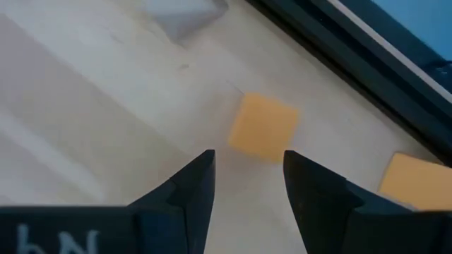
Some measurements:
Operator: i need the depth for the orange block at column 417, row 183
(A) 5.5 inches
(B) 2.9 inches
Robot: A
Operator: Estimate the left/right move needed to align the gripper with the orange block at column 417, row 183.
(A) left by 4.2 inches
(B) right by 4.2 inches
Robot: B
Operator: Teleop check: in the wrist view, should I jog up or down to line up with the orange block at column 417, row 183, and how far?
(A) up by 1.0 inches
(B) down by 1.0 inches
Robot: B
